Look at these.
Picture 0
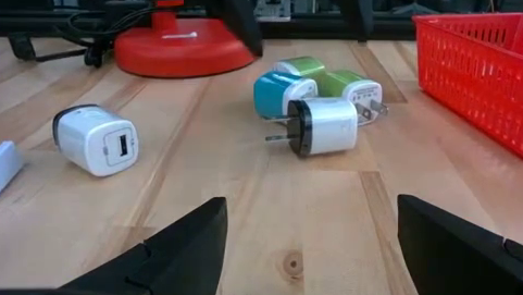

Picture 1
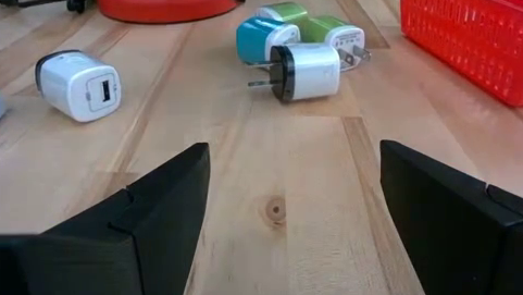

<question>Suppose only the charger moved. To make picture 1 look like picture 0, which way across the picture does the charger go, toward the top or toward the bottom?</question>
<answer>toward the bottom</answer>
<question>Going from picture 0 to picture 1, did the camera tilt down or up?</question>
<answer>down</answer>
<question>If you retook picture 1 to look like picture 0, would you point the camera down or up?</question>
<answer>up</answer>
